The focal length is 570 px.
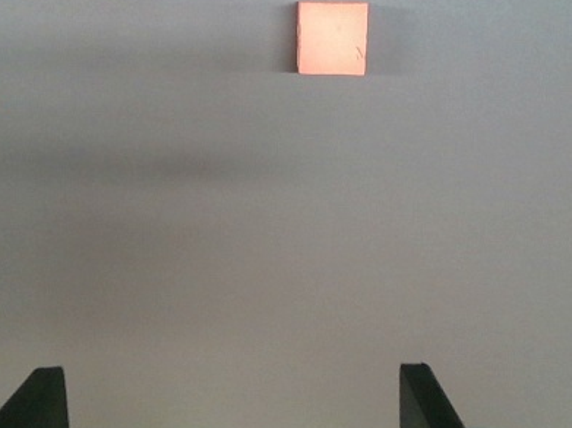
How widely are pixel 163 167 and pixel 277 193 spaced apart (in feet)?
0.401

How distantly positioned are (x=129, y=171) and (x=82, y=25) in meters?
0.154

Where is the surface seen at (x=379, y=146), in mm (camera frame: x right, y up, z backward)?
(95, 70, -578)

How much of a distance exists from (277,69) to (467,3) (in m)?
0.193

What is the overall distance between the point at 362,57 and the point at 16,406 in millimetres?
426

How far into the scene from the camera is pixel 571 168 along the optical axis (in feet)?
1.922

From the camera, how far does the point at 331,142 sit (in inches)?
22.72

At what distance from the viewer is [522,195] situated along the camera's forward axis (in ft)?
1.957

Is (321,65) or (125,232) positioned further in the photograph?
(125,232)

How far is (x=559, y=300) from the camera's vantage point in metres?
0.639

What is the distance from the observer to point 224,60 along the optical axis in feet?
1.799

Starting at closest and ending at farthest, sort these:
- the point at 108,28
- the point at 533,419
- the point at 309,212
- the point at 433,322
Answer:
the point at 108,28 < the point at 309,212 < the point at 433,322 < the point at 533,419

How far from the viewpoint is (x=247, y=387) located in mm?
681

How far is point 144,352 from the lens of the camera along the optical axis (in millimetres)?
664

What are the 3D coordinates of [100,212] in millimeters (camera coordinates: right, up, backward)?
(-199, 2, -604)

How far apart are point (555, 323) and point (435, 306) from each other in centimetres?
13.7

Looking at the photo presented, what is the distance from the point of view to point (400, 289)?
63.5cm

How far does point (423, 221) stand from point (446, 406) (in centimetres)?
49.1

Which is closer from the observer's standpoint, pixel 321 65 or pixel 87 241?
pixel 321 65

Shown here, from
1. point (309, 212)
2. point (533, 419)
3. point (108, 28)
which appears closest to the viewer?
point (108, 28)

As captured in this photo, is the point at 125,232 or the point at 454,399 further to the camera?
the point at 454,399

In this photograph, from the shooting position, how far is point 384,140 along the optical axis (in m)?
0.576

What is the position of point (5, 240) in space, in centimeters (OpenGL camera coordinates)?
(-30.9, -2.9, -61.6)
